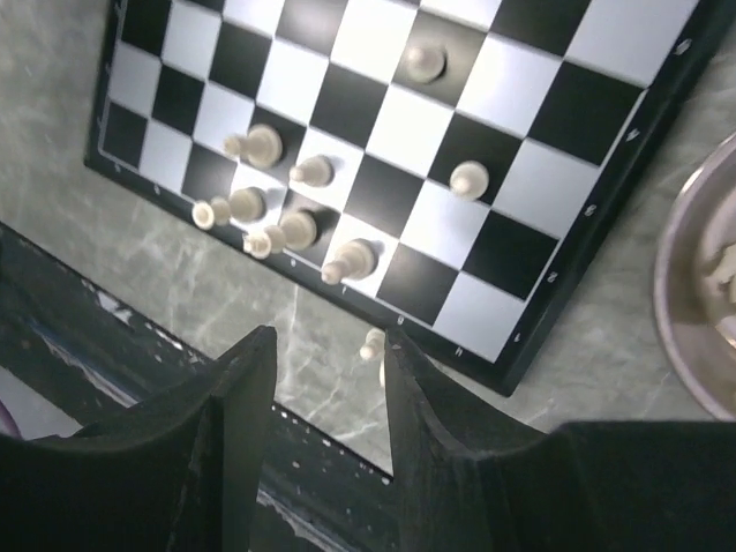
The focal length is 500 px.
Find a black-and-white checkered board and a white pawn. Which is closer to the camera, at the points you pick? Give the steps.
Black-and-white checkered board: at (537, 107), depth ≈ 20.1 cm
White pawn: at (257, 147), depth ≈ 24.1 cm
Depths: 20.1 < 24.1
Answer: black-and-white checkered board
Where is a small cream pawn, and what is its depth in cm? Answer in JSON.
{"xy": [353, 262], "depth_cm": 23.5}
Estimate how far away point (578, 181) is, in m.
0.202
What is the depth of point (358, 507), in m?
0.306
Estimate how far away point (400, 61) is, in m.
0.218
